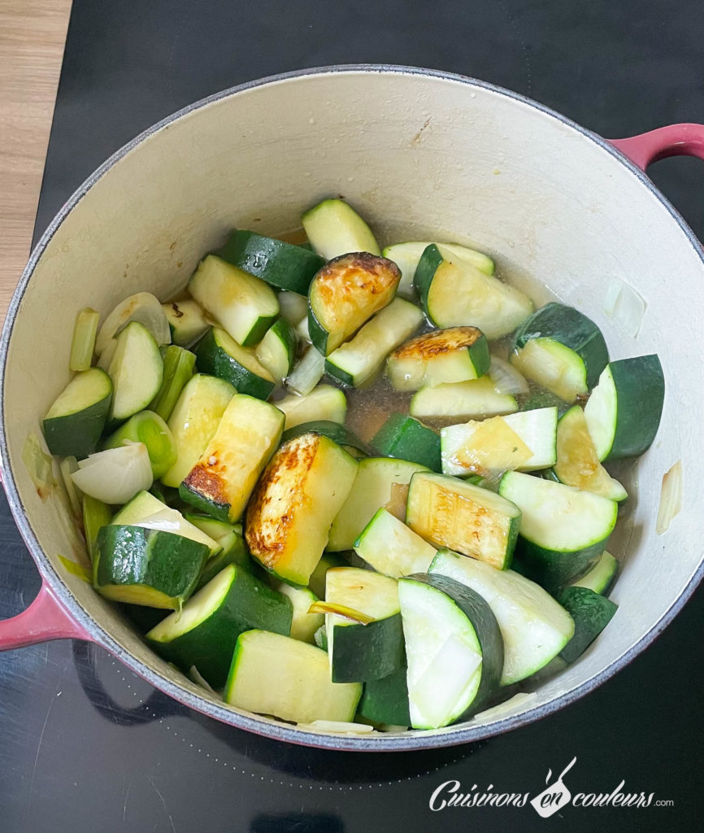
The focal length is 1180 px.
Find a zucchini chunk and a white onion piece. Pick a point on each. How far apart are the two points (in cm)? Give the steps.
Zucchini chunk: at (449, 649), depth ≈ 40.1 cm
White onion piece: at (115, 473), depth ≈ 44.2 cm
Difference across the image ≈ 13.4 cm
Depth difference = 44.2 - 40.1 = 4.1 cm
Total distance = sqrt(difference across the image^2 + depth difference^2) = sqrt(13.4^2 + 4.1^2) = 14.0 cm
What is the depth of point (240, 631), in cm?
41.9
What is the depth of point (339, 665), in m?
0.404
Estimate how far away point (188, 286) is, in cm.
52.3
